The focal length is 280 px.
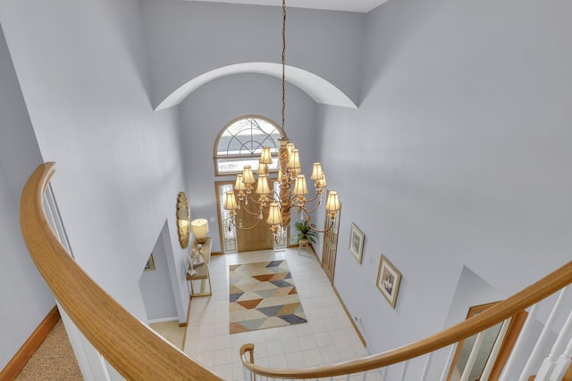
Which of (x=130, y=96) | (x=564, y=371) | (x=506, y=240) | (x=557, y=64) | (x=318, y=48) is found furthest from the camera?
(x=318, y=48)

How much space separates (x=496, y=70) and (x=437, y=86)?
2.21ft

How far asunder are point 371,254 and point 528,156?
274 cm

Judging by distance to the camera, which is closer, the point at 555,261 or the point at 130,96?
the point at 555,261

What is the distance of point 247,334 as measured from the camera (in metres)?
5.15

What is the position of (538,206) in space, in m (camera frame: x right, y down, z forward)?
(1.84, 0.12, 2.02)

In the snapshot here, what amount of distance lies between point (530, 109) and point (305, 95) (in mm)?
5192

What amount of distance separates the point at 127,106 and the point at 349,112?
3592 millimetres

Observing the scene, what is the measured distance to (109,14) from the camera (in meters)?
2.64

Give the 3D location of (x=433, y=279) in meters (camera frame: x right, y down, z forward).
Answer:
(1.66, 1.01, 3.12)

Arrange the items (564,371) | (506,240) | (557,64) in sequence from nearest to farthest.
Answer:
(564,371), (557,64), (506,240)

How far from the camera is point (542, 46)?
194cm

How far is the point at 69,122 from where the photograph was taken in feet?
6.31

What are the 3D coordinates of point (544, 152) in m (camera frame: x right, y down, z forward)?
(1.83, -0.27, 1.96)

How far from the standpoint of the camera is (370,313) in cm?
462

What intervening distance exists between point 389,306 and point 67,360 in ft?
12.3

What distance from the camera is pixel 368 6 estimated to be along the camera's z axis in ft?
12.9

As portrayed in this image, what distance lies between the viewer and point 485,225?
245cm

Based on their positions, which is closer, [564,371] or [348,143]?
[564,371]

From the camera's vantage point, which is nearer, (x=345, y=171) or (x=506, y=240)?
(x=506, y=240)

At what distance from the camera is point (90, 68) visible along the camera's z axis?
2.24 meters

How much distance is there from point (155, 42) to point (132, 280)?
3.03 meters

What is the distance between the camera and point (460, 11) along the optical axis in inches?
102
